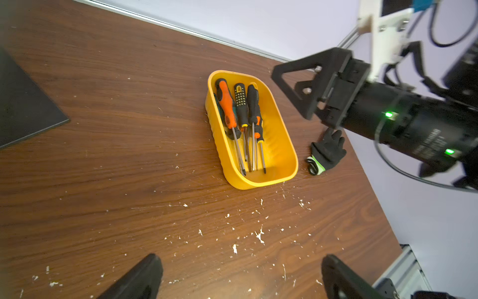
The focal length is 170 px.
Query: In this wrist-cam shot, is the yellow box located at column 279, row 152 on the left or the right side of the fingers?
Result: Right.
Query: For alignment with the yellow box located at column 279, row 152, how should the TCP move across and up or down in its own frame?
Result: Go 9.6 cm to the right and 7.4 cm down.
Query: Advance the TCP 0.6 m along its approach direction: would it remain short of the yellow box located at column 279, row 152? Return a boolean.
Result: false
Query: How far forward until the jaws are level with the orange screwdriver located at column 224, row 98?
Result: Estimated 30.9 cm.
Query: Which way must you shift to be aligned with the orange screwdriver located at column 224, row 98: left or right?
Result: Confirmed: left.
